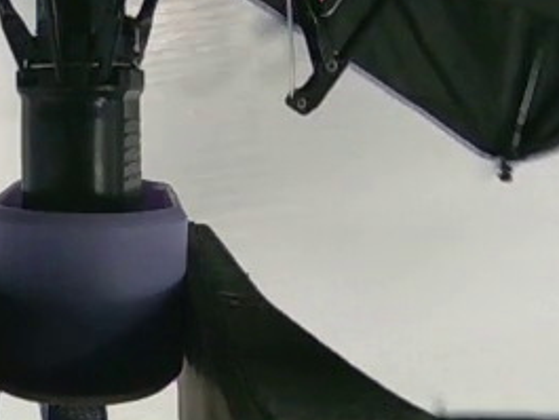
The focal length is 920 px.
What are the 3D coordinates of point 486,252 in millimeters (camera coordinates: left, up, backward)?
(-61, -12, -296)

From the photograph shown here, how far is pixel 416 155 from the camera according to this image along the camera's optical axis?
274 mm

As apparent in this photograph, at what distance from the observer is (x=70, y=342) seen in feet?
0.390

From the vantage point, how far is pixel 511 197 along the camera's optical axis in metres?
0.287

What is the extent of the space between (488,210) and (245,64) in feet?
0.293

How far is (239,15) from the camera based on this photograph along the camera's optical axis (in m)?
0.242

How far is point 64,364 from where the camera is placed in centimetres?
11.9

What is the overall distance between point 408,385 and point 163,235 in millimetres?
210

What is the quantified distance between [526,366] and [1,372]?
23.3 cm

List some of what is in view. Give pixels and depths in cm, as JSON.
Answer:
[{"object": "lavender knob handle", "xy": [83, 277], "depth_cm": 11.8}]

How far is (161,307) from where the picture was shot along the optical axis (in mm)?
124

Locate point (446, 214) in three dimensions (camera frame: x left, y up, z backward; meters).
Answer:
(-0.048, -0.001, -0.286)

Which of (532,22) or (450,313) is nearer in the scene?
(532,22)

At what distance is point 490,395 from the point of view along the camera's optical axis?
326 mm

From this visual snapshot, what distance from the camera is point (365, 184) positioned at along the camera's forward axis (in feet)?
0.906

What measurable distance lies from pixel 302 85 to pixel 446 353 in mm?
109
